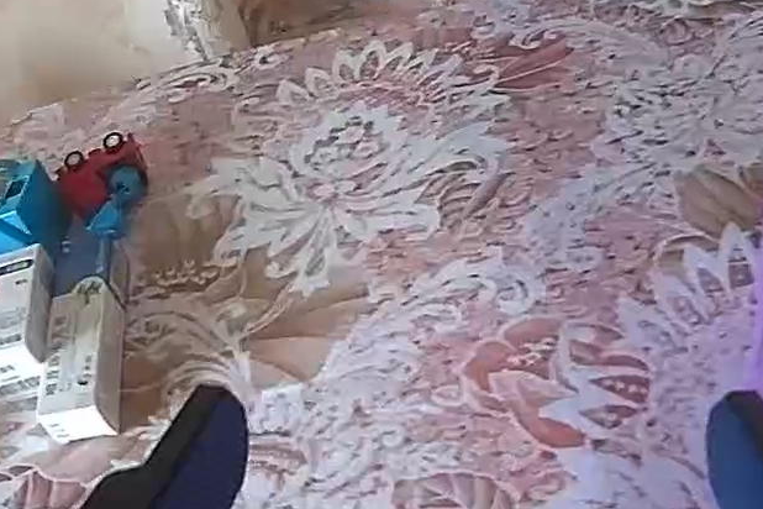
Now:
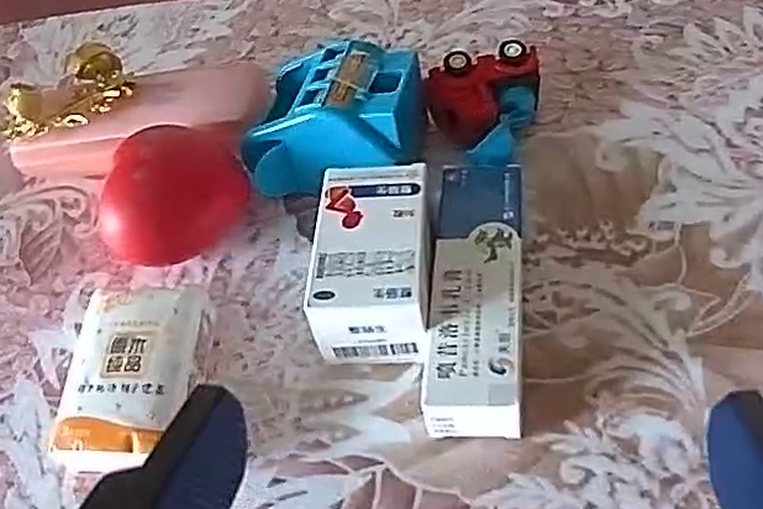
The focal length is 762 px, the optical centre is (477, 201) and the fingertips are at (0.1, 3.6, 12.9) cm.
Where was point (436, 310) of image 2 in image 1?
[48, 348]
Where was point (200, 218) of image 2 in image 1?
out of view
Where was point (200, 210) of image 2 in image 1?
out of view
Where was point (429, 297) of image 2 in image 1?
[43, 340]
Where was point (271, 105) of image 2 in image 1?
out of view
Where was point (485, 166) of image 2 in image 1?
[88, 236]
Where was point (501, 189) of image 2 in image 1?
[97, 251]
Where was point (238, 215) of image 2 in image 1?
out of view
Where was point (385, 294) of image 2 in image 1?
[5, 341]
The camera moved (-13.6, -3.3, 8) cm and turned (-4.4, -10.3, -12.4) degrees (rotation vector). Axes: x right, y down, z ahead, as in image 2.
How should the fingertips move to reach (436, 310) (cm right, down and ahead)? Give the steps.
In image 1: (48, 348)
Lens distortion: too large to triangulate
Estimated depth ≈ 26.8 cm
Right of the camera = (x − centre x) × depth / focal length = (436 − 477) × 26.8 / 762 = -1.4 cm
Down from the camera = (y − centre y) × depth / focal length = (310 − 201) × 26.8 / 762 = 3.8 cm
Offset = (right, down, depth) − fingertips = (-1.4, 3.8, 26.8) − (0.1, 3.6, 12.9) = (-1.5, 0.2, 13.9) cm
Would the fingertips close on that exact spot? no
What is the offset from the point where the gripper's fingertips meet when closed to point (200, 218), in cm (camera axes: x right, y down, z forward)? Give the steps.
In image 1: out of view, so can't triangulate
Estimated depth ≈ 30.1 cm
Right of the camera ≈ -11.5 cm
Down from the camera ≈ 0.7 cm
Offset = (right, down, depth) − fingertips = (-11.5, 0.7, 30.1) − (0.1, 3.6, 12.9) = (-11.6, -2.9, 17.2) cm
Would the fingertips close on that exact spot? no
